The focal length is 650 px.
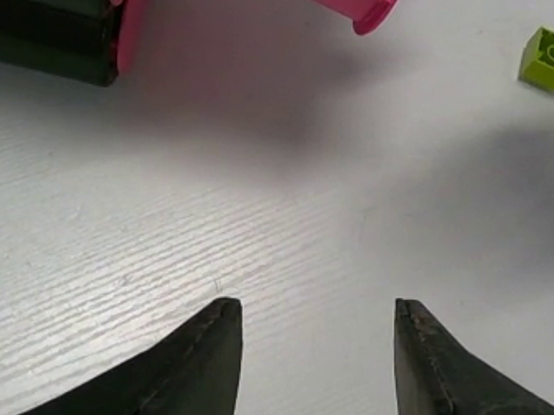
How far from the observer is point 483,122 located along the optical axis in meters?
0.430

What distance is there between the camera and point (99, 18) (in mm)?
317

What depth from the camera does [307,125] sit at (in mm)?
403

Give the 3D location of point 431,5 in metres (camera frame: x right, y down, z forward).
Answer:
(0.110, -0.144, 0.459)

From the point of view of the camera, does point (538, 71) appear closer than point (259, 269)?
No

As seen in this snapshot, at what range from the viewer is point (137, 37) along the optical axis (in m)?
0.399

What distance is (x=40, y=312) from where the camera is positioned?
335mm

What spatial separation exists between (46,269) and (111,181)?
5.8 centimetres

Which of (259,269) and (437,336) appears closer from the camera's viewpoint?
(437,336)

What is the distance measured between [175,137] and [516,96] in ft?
0.776

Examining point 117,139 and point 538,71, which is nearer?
point 117,139

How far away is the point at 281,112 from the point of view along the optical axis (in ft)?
1.325

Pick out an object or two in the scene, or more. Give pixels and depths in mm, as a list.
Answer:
- yellow-green lego (549, 58): 437 mm

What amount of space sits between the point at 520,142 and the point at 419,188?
8.7cm

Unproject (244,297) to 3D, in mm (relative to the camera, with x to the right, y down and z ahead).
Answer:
(-17, 49, 356)

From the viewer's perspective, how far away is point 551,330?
0.381 metres

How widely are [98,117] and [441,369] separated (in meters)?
0.320

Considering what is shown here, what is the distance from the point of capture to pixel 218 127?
0.392m
